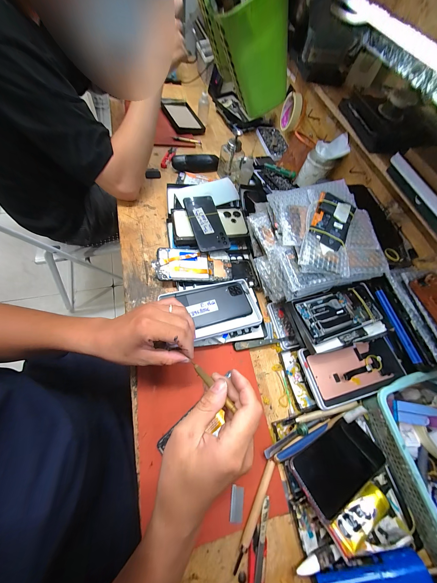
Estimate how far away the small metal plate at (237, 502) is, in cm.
30.1
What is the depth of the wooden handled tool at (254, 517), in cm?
29.5
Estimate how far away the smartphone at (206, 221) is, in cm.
48.4
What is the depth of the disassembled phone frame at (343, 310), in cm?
39.1
